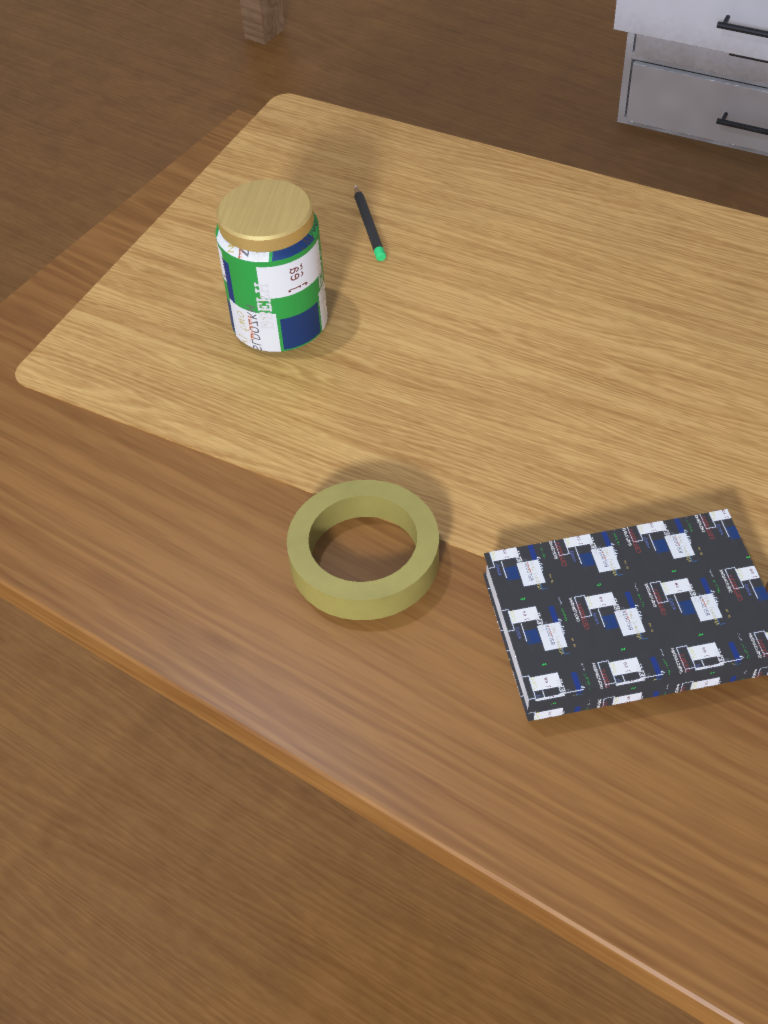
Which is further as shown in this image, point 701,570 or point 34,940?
point 34,940

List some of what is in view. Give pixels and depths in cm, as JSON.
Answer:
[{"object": "book", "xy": [629, 613], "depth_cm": 83.8}, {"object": "jar", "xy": [272, 265], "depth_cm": 96.5}]

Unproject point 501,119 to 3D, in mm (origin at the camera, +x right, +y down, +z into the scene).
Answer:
(248, -828, 2689)

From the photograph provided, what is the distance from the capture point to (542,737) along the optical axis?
813 mm

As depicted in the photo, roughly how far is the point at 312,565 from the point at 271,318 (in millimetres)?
235

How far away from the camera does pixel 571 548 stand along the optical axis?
874 mm

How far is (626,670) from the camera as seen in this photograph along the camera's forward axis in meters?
0.811

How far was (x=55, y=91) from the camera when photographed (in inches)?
111.06

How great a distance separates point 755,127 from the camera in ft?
8.173

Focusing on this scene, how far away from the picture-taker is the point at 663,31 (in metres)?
2.277

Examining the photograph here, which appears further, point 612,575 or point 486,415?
point 486,415

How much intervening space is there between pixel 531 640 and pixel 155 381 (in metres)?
0.392

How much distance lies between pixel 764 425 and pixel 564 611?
25.2cm

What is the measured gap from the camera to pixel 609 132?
8.678 ft

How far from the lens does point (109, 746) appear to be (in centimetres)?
178.4

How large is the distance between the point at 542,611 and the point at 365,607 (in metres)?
0.119

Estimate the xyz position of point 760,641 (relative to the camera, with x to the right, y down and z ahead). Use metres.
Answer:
(0.242, 0.083, 0.821)

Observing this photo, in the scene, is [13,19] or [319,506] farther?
[13,19]
